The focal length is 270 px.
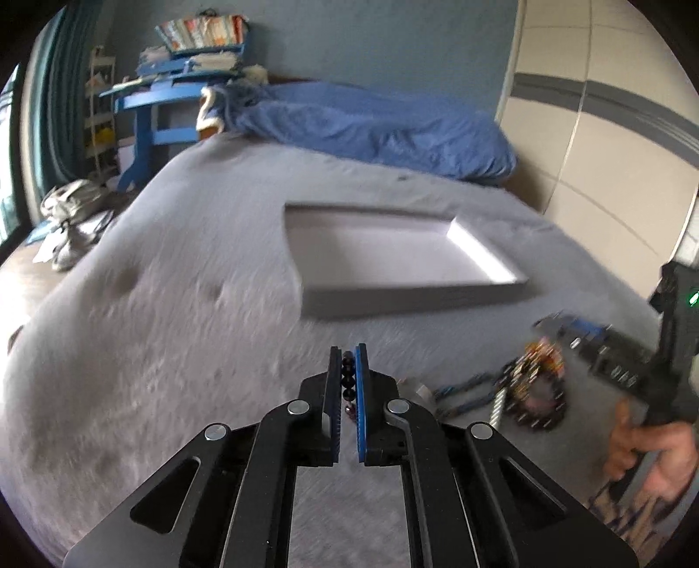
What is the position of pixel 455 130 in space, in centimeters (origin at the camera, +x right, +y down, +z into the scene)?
(46.2, -69.8, 97.7)

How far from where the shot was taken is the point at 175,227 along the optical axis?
30.3 centimetres

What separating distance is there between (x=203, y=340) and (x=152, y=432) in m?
0.09

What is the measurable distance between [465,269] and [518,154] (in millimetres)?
1838

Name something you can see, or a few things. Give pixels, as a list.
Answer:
- dark bead strand [348,378]

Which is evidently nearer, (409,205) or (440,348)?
(440,348)

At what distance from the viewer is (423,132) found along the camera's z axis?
1.01 metres

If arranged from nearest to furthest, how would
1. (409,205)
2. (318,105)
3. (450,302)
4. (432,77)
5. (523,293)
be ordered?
(450,302) < (523,293) < (409,205) < (318,105) < (432,77)

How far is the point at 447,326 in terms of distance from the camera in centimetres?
25.8

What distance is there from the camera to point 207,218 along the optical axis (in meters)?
0.34

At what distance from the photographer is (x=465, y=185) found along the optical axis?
0.95 m

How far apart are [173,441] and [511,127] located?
2376 mm

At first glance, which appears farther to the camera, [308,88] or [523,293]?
[308,88]

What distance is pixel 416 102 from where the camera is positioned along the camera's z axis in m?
1.06

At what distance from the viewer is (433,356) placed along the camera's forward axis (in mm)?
224

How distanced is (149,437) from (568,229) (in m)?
1.81

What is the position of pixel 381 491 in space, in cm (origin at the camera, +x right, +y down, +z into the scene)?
(1.8, 12.0, 12.5)

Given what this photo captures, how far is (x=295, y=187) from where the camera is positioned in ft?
1.70
